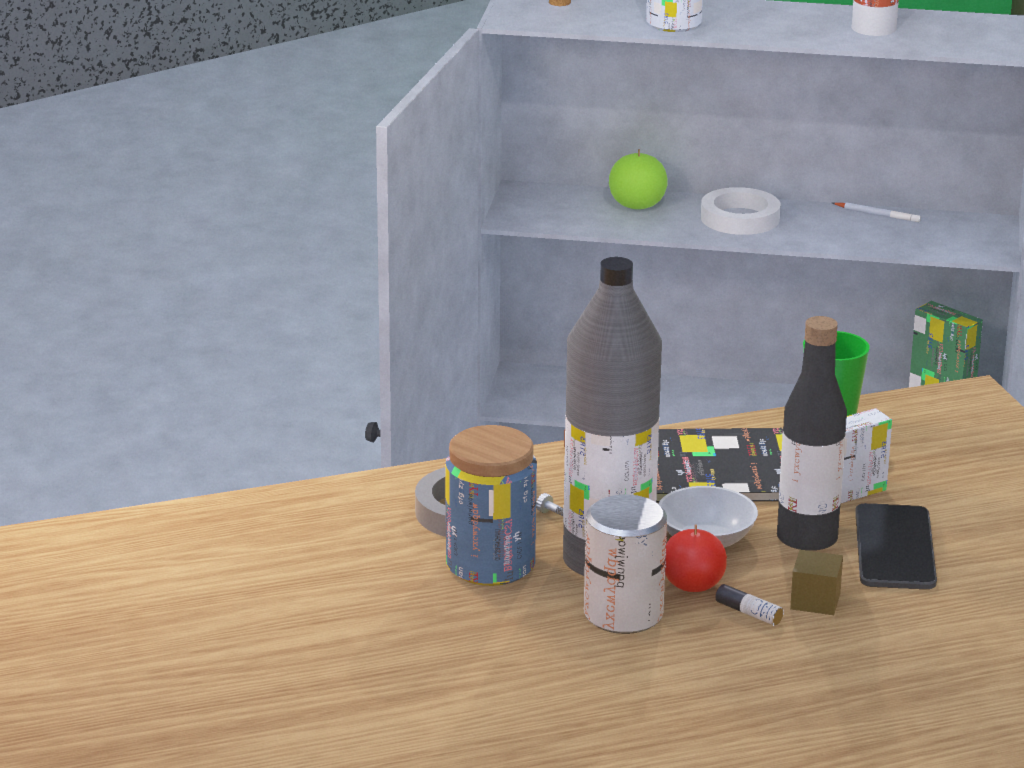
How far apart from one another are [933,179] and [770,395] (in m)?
0.402

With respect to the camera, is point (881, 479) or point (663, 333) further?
point (663, 333)

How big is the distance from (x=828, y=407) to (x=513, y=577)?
33.9cm

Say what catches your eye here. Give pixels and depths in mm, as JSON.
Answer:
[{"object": "jar", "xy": [491, 505], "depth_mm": 2560}, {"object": "can", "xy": [625, 563], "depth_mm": 2494}]

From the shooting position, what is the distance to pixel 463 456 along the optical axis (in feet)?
8.388

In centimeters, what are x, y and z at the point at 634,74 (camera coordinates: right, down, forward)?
(17.3, -43.6, 387.9)

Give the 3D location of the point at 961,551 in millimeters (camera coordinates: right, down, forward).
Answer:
(436, 163, 2672)

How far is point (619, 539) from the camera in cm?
248.4

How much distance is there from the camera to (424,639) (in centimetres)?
252.2

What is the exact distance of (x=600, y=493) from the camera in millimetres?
2576

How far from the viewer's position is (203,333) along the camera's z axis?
191.92 inches

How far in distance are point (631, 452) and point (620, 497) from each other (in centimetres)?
4.8

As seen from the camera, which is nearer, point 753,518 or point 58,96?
point 753,518

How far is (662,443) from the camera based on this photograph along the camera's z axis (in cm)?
283.9

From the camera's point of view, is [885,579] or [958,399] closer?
[885,579]

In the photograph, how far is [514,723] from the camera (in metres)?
2.403

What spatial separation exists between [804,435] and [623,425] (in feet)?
0.623

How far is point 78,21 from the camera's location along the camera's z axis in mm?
5860
